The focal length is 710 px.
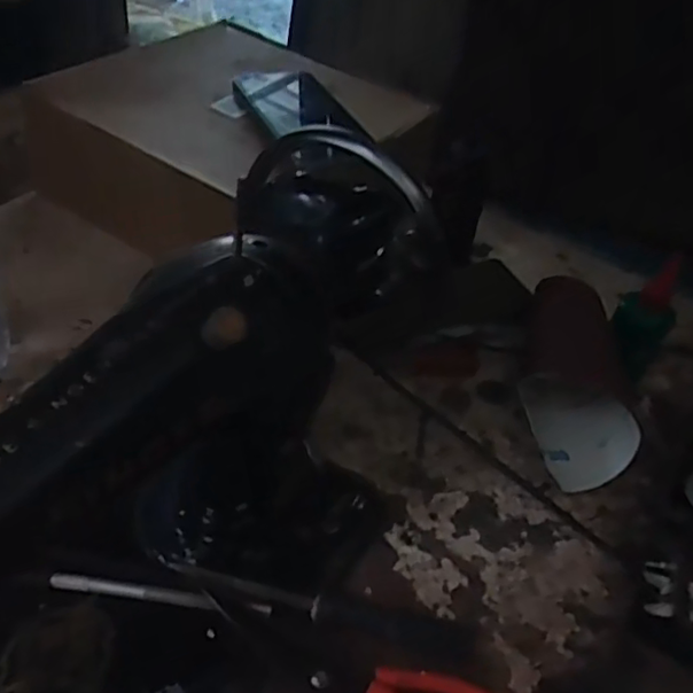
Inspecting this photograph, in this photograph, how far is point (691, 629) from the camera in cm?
51.4

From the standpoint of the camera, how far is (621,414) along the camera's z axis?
487 mm

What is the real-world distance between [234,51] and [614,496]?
21.24 inches

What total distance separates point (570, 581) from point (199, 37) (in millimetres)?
604

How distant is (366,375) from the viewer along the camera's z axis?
1.691ft

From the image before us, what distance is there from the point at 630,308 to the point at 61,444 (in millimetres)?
412

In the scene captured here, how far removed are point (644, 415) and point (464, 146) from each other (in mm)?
254

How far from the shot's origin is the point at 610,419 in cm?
49.4

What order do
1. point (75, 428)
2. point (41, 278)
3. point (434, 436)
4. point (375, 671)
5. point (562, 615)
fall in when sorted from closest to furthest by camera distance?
point (75, 428), point (375, 671), point (562, 615), point (434, 436), point (41, 278)

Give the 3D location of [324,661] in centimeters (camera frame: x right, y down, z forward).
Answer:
(-1.2, 16.3, 37.0)

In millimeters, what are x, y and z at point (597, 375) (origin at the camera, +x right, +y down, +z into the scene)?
(176, 21, 501)

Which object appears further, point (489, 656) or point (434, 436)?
point (434, 436)

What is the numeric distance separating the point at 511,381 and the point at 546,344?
37mm

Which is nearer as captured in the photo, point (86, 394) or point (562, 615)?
point (86, 394)

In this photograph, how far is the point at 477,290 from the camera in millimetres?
603

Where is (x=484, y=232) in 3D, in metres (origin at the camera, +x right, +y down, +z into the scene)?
(0.134, -0.110, 0.691)

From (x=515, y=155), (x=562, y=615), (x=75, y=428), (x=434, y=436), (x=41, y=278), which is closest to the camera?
(x=75, y=428)

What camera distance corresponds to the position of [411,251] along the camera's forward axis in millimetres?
354

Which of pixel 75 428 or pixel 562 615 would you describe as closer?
pixel 75 428

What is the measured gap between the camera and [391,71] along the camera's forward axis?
84.3 centimetres

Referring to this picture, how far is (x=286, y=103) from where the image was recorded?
61.3 cm

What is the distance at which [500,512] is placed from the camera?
1.534 ft

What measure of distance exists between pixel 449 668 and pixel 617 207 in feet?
1.738
